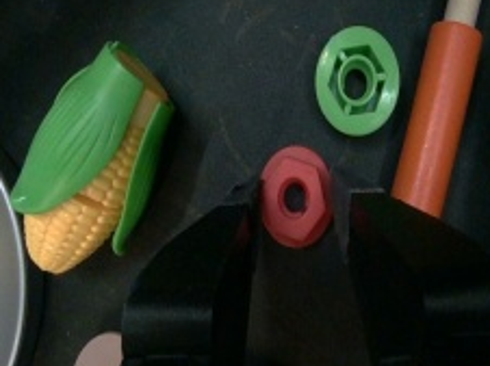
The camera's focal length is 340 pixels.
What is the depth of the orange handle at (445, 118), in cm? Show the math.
True span ≈ 1.9 cm
Edge pixels: (413, 111), (463, 123)
Apparent span = √((463 - 413)² + (123 - 111)²) = 51 px
Distance = focal length × true span / apparent span = 340 × 1.9 / 51 = 12.7 cm
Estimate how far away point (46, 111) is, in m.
0.165
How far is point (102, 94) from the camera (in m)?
0.121
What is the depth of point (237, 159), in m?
0.152
